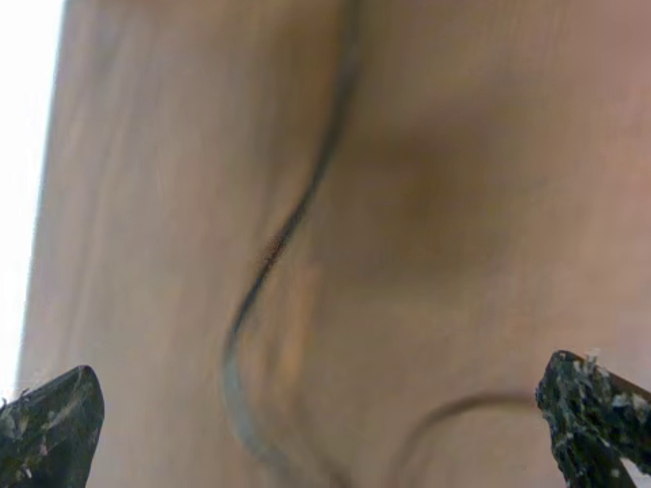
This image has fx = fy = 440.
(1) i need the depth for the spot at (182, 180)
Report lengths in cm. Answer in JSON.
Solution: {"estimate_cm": 32.1}
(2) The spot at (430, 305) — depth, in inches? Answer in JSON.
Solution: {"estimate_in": 8.6}
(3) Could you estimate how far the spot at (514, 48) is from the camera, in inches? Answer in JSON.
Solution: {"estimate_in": 7.9}
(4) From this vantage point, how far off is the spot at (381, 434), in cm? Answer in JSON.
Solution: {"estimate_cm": 23.1}
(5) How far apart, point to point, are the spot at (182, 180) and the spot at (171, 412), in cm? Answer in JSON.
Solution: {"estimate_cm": 17.2}
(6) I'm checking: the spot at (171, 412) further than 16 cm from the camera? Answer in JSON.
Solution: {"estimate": true}
